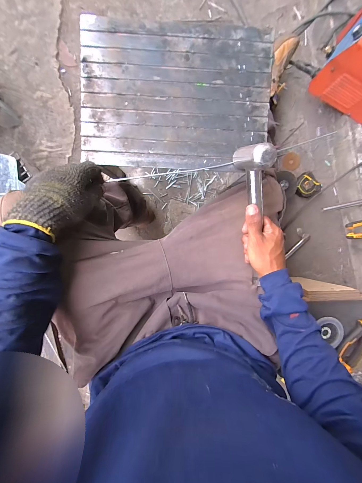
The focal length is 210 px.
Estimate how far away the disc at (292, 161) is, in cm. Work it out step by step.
Endpoints: (290, 152), (290, 171)
Physical size ~ 7.2 cm
Size in the image = 171 - 152 = 19 px
Distance = focal length * physical size / size in the image = 210 * 7.2 / 19 = 79.6 cm
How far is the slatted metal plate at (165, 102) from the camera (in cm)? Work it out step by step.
Endpoints: (81, 92), (269, 92)
Physical size ~ 34.5 cm
Size in the image = 269 - 81 = 188 px
Distance = focal length * physical size / size in the image = 210 * 34.5 / 188 = 38.5 cm
